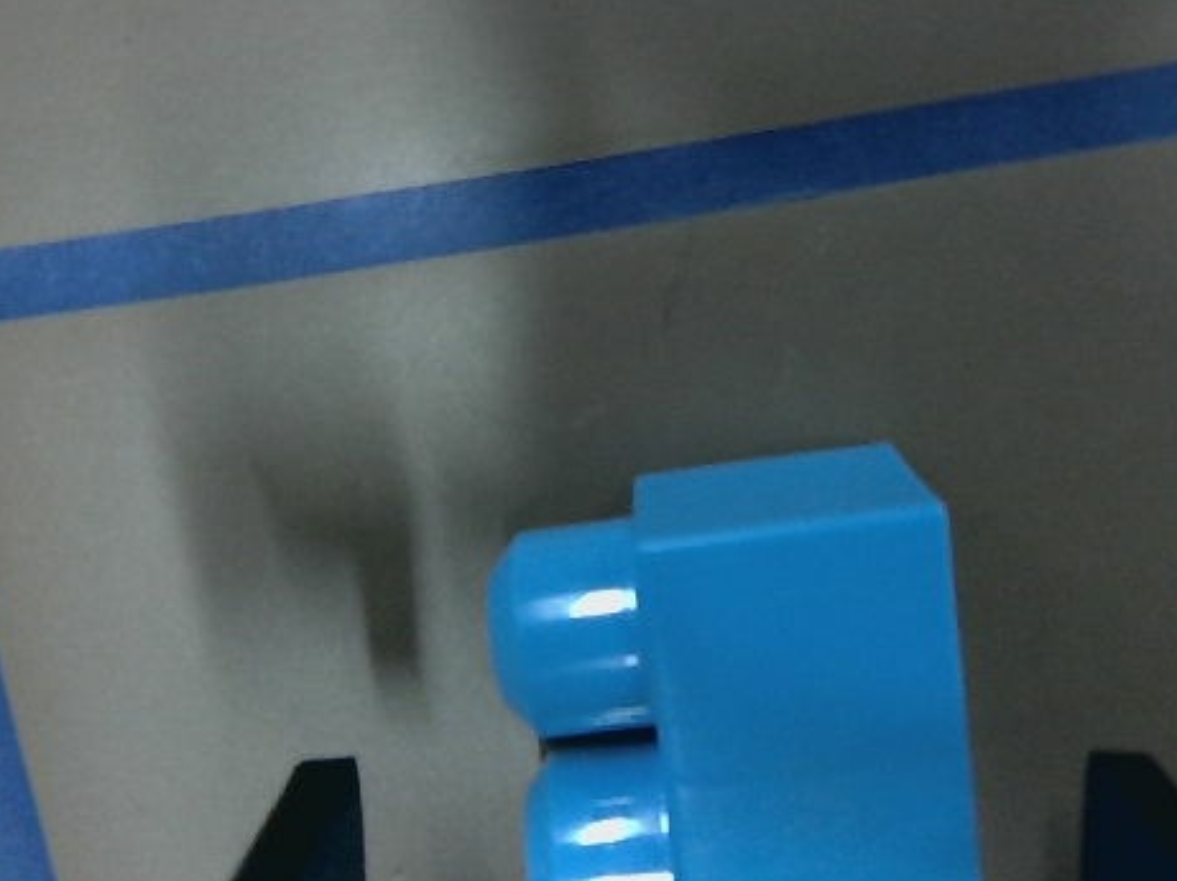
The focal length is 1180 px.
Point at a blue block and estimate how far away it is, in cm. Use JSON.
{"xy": [764, 624], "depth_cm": 14.0}
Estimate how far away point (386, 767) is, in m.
0.178
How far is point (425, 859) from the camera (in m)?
0.181
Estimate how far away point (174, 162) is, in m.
0.162
